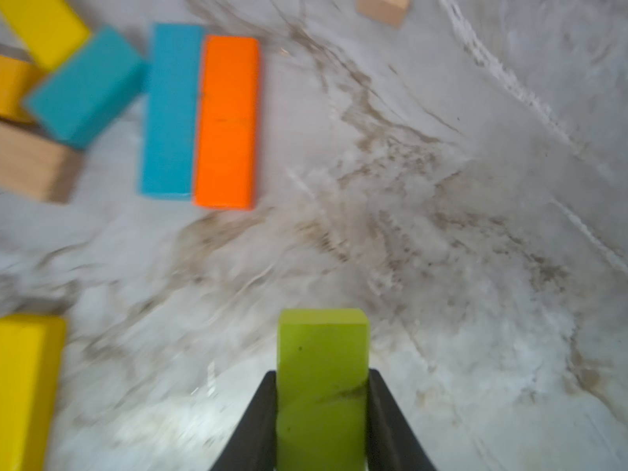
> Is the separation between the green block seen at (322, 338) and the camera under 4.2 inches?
yes
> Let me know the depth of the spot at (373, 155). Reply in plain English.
Maybe 6 inches.
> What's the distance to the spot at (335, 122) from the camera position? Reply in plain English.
Somewhere near 6 inches.
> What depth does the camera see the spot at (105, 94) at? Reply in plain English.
The depth is 6 inches.
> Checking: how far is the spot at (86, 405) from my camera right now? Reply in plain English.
The camera is 6 inches from the spot at (86, 405).
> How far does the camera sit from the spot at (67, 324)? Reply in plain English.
Close to 6 inches.
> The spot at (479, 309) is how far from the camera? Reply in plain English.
It's about 6 inches away.
